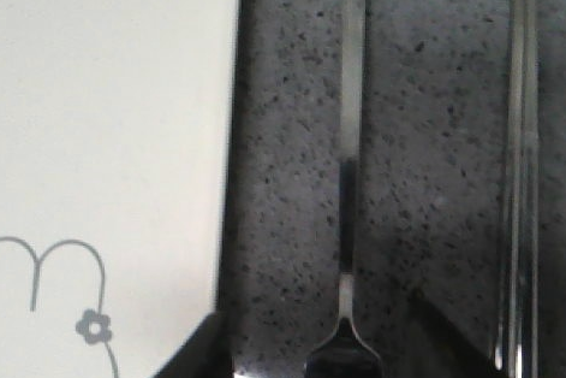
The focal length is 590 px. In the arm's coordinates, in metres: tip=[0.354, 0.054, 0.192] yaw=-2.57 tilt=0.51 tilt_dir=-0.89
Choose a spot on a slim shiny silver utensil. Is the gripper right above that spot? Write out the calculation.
Slim shiny silver utensil: at (514, 355)
Going straight down, the gripper lands at: (337, 322)
Error right in the image ≈ 0.055 m
Error up in the image ≈ -0.012 m
Image right, in the arm's axes = (cos(yaw), sin(yaw)) = (cos(-2.57), sin(-2.57)) = (-0.841, -0.541)
Image up, in the arm's axes = (-sin(yaw), cos(yaw)) = (0.541, -0.841)
Move = error right * image right + error up * image up = 0.055 * (-0.841, -0.541) + (-0.012) * (0.541, -0.841) = (-0.053, -0.020) m
New position = tip + move = (0.354, 0.054) + (-0.053, -0.020) = (0.301, 0.034) m
Distance to move = sqrt((-0.053)^2 + (-0.020)^2) = 0.057 m
Lined up (within 0.02 m)? 0.057 >= 0.02, so no
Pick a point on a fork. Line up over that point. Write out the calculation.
Fork: at (344, 370)
Going straight down, the gripper lands at: (337, 322)
Error right in the image ≈ 0.002 m
Error up in the image ≈ -0.013 m
Image right, in the arm's axes = (cos(yaw), sin(yaw)) = (cos(-2.57), sin(-2.57)) = (-0.841, -0.541)
Image up, in the arm's axes = (-sin(yaw), cos(yaw)) = (0.541, -0.841)
Move = error right * image right + error up * image up = 0.002 * (-0.841, -0.541) + (-0.013) * (0.541, -0.841) = (-0.009, 0.010) m
New position = tip + move = (0.354, 0.054) + (-0.009, 0.010) = (0.345, 0.064) m
Distance to move = sqrt((-0.009)^2 + 0.010^2) = 0.013 m
Lined up before the move (within 0.02 m)? 0.013 < 0.02, so yes
